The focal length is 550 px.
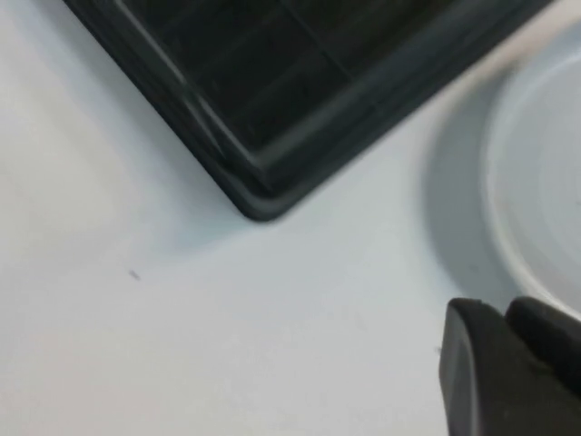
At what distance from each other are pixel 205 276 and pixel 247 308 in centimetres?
2.8

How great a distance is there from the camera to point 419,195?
0.295 m

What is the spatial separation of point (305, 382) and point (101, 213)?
0.457 ft

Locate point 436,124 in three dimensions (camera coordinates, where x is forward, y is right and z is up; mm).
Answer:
(302, 83, 55)

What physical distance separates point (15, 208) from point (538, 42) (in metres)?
0.300

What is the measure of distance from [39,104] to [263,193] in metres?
0.135

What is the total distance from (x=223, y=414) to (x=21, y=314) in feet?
0.380

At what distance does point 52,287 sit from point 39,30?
0.476 feet

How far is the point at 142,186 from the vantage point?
29.7 cm

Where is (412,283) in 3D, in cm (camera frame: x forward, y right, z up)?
(28.7, 6.7, -3.1)

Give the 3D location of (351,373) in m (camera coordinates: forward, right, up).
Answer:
(0.280, 0.034, -0.075)

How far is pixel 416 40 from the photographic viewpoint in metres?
0.291

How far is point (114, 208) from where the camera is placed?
0.968 ft

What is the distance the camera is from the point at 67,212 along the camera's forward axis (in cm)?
29.5

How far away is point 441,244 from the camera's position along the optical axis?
291mm

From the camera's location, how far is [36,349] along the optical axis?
282 mm

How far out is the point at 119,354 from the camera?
282 millimetres

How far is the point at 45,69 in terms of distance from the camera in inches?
12.11
